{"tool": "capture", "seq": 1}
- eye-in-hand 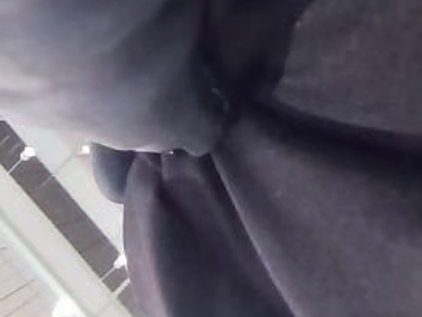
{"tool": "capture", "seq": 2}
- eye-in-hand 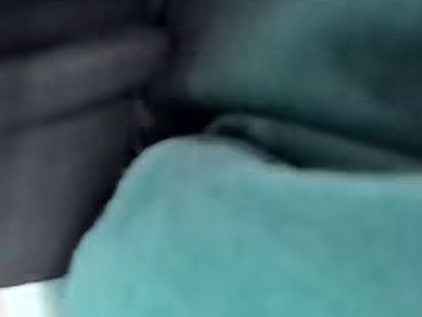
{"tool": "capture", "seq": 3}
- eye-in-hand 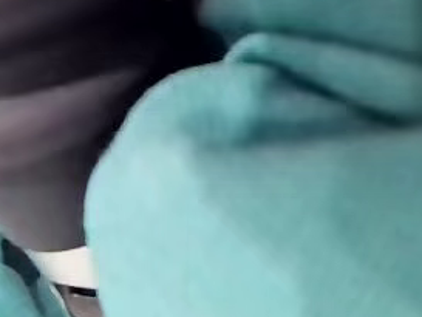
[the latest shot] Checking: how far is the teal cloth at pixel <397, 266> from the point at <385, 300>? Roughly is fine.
4 millimetres
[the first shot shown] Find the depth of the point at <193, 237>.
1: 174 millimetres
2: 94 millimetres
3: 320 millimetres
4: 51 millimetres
2: 94 millimetres
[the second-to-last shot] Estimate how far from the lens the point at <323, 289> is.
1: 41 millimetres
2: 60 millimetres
2: 60 millimetres
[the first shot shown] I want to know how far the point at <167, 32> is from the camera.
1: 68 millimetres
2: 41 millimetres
1: 68 millimetres
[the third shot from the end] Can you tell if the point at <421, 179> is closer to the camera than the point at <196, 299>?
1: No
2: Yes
2: Yes
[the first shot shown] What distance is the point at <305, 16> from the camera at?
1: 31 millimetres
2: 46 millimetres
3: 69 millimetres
3: 69 millimetres
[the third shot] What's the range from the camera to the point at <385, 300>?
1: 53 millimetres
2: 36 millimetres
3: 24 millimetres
1: 53 millimetres
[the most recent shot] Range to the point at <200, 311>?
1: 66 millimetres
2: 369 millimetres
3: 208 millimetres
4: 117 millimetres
1: 66 millimetres
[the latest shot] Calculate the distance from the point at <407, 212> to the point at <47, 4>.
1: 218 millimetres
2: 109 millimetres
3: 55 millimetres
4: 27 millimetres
3: 55 millimetres
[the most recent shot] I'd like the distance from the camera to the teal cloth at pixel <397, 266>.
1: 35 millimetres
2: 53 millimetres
2: 53 millimetres
